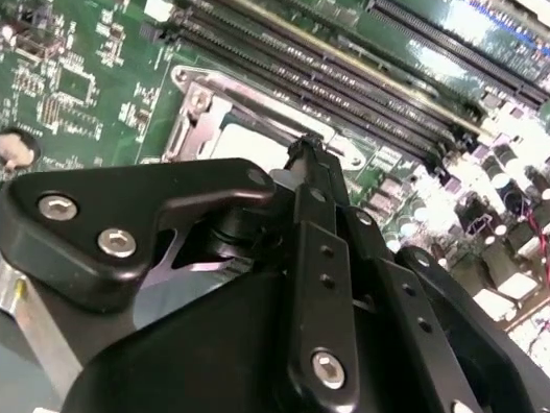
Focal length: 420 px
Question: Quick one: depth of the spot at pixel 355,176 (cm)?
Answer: Approximately 21.7cm

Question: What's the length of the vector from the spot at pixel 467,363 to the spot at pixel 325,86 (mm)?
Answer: Approximately 128mm

